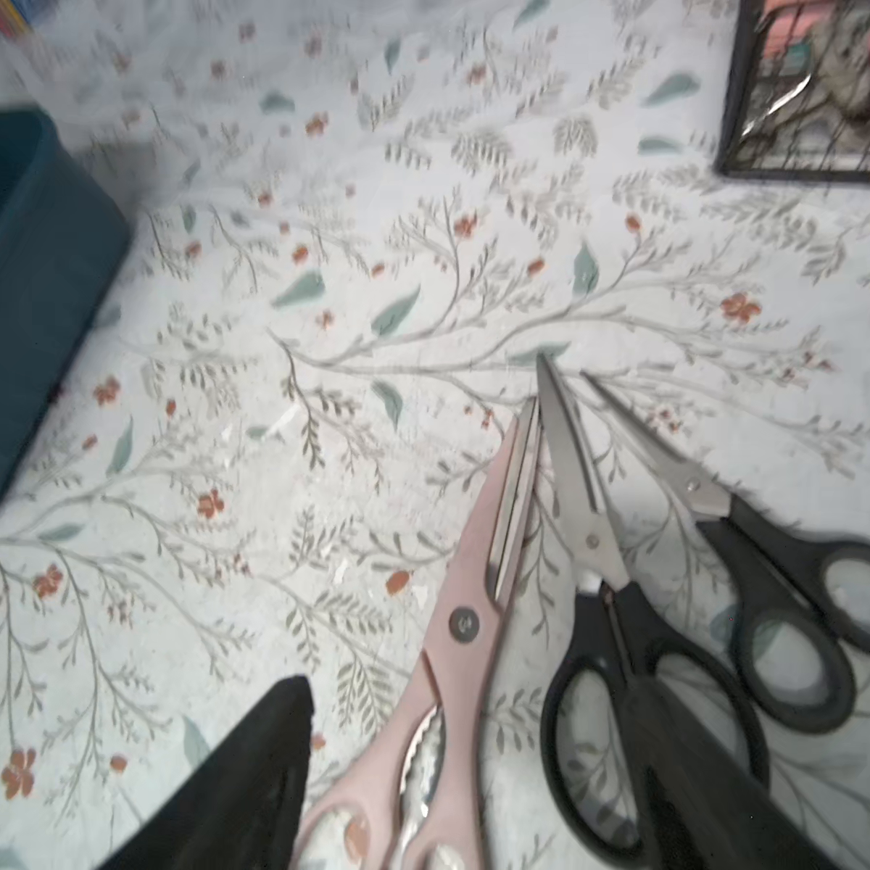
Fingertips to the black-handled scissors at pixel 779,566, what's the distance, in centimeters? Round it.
13 cm

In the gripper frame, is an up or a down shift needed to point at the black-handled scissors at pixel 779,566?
down

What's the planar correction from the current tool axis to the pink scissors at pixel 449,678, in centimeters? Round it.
1 cm left, 7 cm down

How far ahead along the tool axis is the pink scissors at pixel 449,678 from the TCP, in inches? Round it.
2 in

